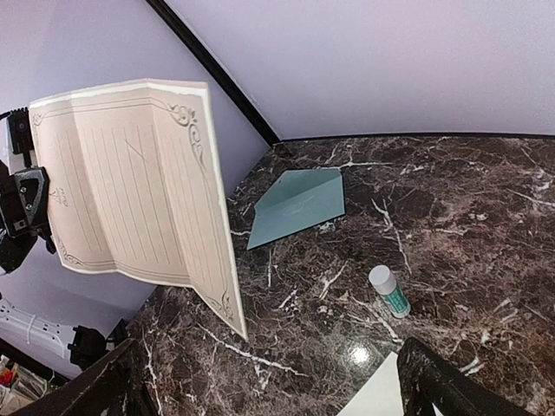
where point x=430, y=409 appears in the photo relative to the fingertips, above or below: below
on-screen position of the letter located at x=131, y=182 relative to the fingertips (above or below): above
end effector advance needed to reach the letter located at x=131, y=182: 6in
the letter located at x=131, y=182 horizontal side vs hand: left
